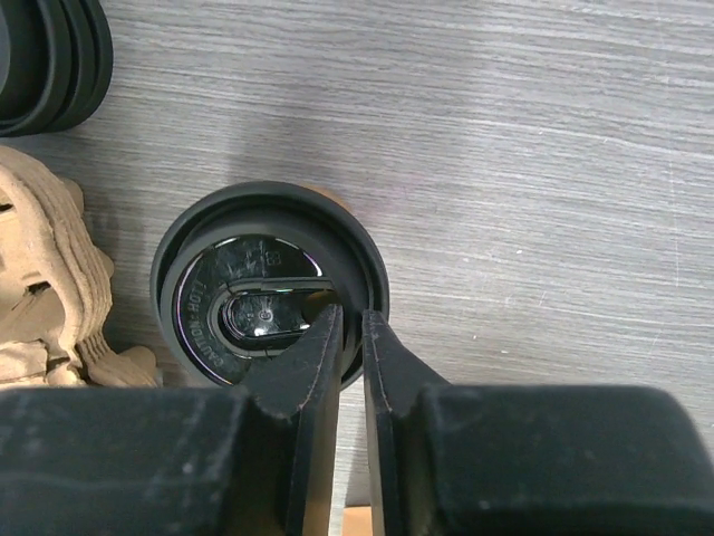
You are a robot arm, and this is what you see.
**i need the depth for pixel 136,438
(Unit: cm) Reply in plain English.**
It's 3.2 cm away.

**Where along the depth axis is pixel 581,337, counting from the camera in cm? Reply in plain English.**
I'd estimate 26.4 cm.

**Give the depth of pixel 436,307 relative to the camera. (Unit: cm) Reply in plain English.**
About 26.0 cm.

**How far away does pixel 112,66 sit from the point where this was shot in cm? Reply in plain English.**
It's 22.0 cm away.

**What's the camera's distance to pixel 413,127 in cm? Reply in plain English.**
Close to 22.6 cm.

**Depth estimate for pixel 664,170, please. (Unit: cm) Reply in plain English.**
Approximately 22.9 cm.

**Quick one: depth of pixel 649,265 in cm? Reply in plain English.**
24.7 cm.

